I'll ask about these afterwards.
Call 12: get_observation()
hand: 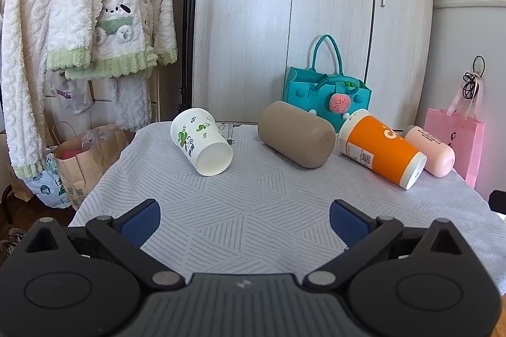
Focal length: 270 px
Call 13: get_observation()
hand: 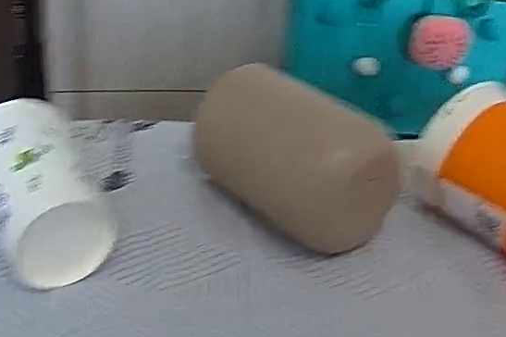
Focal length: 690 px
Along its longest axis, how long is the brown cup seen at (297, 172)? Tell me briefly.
I make the brown cup seen at (297, 172) about 4.8 inches.
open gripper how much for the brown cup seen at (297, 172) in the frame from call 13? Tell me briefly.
About 3.0 inches.
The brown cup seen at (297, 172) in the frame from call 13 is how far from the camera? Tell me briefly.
The depth is 13.7 inches.
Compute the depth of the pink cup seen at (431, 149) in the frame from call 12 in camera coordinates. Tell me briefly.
Approximately 15.0 inches.
